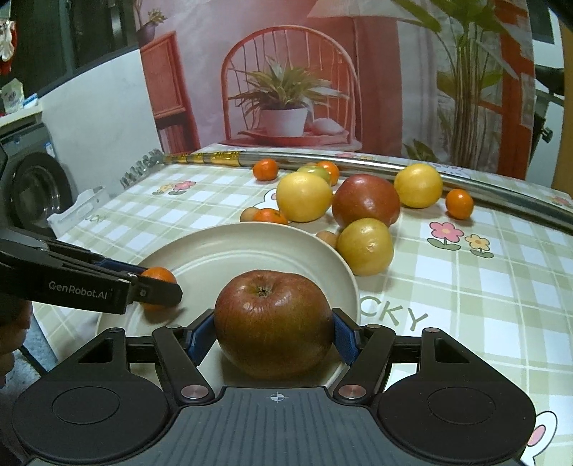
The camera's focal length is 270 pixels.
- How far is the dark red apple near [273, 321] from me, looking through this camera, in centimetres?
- The dark red apple near [273, 321] appears at a camera distance of 11.1 centimetres.
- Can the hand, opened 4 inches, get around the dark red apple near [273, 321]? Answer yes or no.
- yes
